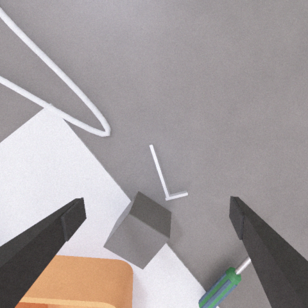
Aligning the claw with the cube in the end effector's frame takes 2.4 centimetres to the left and 5.4 centimetres down.
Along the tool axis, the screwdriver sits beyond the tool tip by 8.0 centimetres.
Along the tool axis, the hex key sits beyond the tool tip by 9.2 centimetres.
